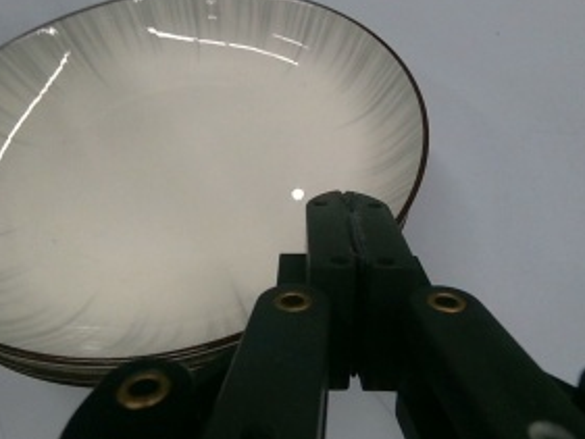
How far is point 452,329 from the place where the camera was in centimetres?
6.5

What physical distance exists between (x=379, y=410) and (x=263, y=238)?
7.4 cm

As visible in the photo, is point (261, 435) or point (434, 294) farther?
point (434, 294)

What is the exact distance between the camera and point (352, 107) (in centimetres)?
19.3

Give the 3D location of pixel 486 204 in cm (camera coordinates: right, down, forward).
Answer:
(8.4, -0.6, 19.4)

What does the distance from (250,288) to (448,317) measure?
103 millimetres

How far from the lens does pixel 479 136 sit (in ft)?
0.725

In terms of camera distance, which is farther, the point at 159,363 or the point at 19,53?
the point at 19,53

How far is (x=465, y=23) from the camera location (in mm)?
285

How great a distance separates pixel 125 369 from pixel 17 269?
132 millimetres

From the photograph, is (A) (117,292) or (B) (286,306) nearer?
(B) (286,306)

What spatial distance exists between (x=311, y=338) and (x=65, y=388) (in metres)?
0.119

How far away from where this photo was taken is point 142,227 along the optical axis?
18.2 centimetres

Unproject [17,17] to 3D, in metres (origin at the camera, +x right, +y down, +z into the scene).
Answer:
(-0.174, -0.128, 0.291)

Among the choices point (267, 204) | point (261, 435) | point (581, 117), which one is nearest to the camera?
point (261, 435)

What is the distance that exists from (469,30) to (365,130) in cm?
15.0

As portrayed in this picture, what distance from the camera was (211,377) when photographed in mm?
65

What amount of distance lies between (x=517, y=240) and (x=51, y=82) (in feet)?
0.701

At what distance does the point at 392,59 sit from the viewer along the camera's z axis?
6.96 inches

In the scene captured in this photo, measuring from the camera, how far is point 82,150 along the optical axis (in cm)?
20.2

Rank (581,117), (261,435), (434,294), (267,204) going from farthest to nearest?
(581,117), (267,204), (434,294), (261,435)

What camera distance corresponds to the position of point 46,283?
0.544 ft

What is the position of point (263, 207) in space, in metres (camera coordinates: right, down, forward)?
(-0.012, -0.005, 0.185)
